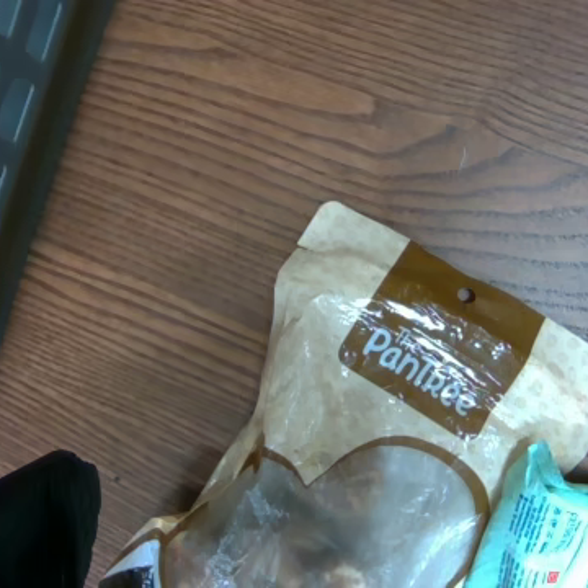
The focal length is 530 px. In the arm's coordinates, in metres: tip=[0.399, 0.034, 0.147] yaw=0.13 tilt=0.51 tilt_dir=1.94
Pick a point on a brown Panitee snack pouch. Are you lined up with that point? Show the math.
Brown Panitee snack pouch: at (423, 376)
Where the gripper would land: (380, 388)
Offset right in the picture ≈ 0.018 m
Offset up in the picture ≈ 0.006 m
Picture right, in the arm's axes = (cos(yaw), sin(yaw)) = (cos(0.13), sin(0.13)) = (0.992, 0.130)
Picture up, in the arm's axes = (-sin(yaw), cos(yaw)) = (-0.130, 0.992)
Move = offset right * picture right + offset up * picture up = 0.018 * (0.992, 0.130) + 0.006 * (-0.130, 0.992) = (0.017, 0.008) m
New position = tip + move = (0.399, 0.034) + (0.017, 0.008) = (0.416, 0.042) m
Length of the move = sqrt(0.017^2 + 0.008^2) = 0.019 m
Lined up (within 0.02 m)? 0.019 < 0.02, so yes
